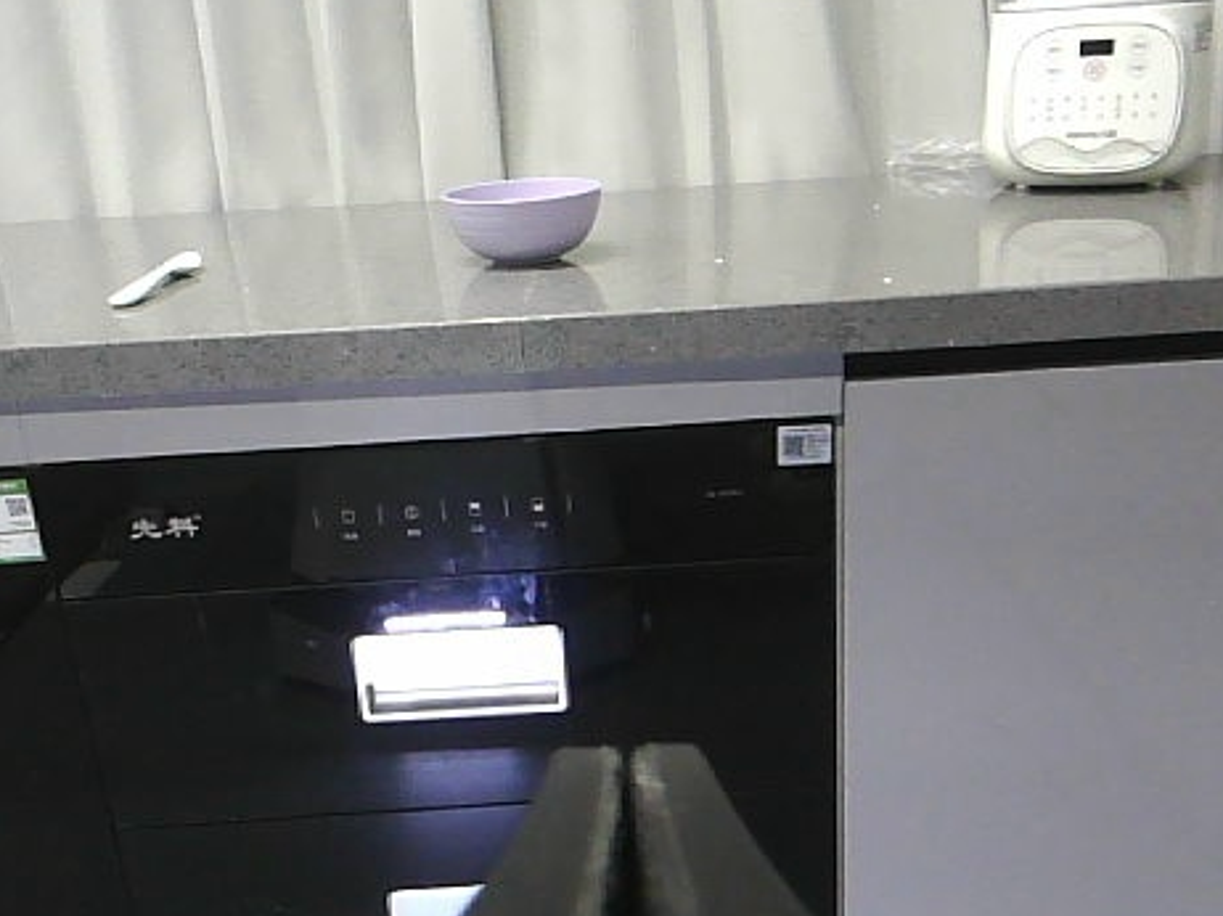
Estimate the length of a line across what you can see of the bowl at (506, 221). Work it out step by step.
True size: about 11.4 cm
Edge pixels: (451, 221), (594, 221)
Size in the image = 594 - 451 = 143 px
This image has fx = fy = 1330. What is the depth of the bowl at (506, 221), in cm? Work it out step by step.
Distance from the camera = focal length * true size / size in the image = 1330 * 11.4 / 143 = 106.0 cm
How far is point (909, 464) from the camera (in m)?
0.969
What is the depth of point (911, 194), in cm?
134.1
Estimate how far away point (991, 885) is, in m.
1.116
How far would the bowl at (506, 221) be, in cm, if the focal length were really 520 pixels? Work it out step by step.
Distance from the camera = focal length * true size / size in the image = 520 * 11.4 / 143 = 41.5 cm
